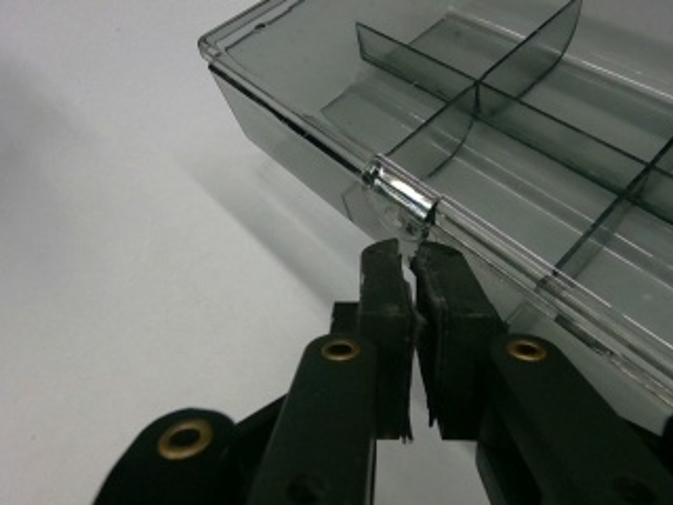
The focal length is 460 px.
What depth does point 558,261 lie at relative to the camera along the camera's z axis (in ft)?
0.411

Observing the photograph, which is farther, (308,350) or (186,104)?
(186,104)

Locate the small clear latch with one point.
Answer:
(402, 198)

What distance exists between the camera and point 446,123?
0.492 ft

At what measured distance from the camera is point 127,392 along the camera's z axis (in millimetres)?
146

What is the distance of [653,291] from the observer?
0.124 meters

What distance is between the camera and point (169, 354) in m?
0.150

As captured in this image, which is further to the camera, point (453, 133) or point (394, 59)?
point (394, 59)

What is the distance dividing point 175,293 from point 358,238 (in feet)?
0.217

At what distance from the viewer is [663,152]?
120 millimetres

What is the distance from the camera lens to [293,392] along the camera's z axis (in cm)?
6.3

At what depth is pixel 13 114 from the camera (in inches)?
9.48

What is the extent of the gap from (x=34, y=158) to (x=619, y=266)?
244 millimetres

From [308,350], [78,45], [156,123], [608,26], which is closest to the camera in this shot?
[308,350]

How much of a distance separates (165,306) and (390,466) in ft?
0.300

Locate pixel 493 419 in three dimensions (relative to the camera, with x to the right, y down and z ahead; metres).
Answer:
(0.025, 0.026, 0.070)

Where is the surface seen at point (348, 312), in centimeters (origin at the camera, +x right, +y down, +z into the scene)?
(0.2, 1.1, 8.3)

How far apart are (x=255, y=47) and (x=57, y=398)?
131 mm
